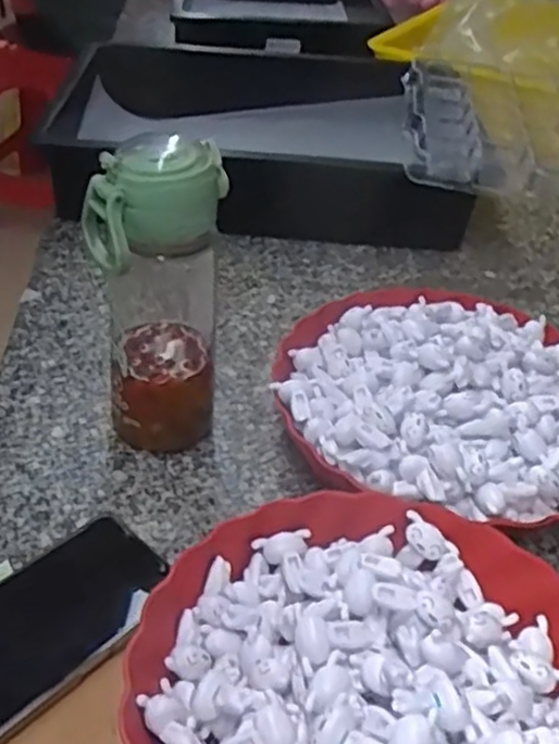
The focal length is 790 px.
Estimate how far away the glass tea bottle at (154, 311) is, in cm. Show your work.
Endpoints: (162, 134), (139, 449)
Actual size ~ 20.5 cm
Size in the image = sqrt((162 - 139)**2 + (449 - 134)**2) = 316 px
Distance = focal length * actual size / size in the image = 790 * 20.5 / 316 = 51.2 cm
